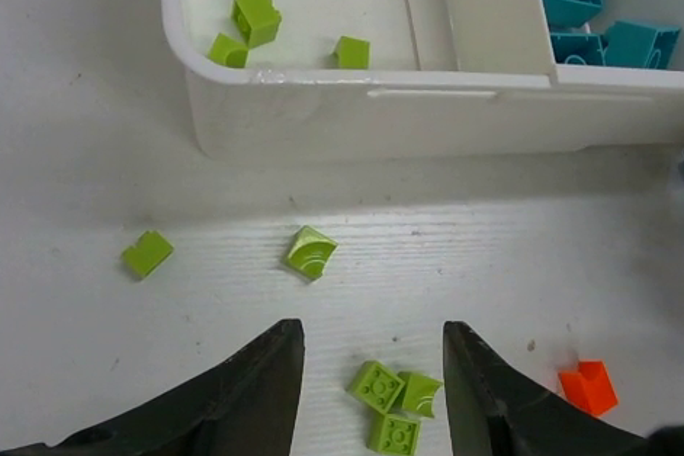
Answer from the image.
Should I advise someone starting from the lime green brick at column 417, row 400 to search to the left in the image for the lime green lego at column 256, row 16?
yes

The gripper is over the lime green lego at column 256, row 16 and must go to the lime green brick at column 417, row 400. Which way across the image should it move, right or left?
right

